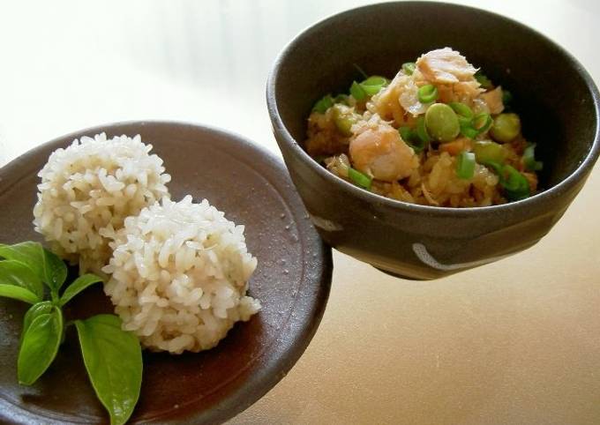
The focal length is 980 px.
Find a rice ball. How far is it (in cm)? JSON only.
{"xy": [181, 276], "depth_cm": 32.9}
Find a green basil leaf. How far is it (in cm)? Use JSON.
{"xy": [39, 346], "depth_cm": 32.6}
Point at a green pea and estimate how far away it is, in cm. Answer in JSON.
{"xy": [442, 123], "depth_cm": 34.3}
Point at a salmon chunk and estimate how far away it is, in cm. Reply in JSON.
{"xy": [445, 66], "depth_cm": 35.5}
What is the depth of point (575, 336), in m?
0.366
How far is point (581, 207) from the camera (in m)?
0.422
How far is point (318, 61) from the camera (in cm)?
37.5
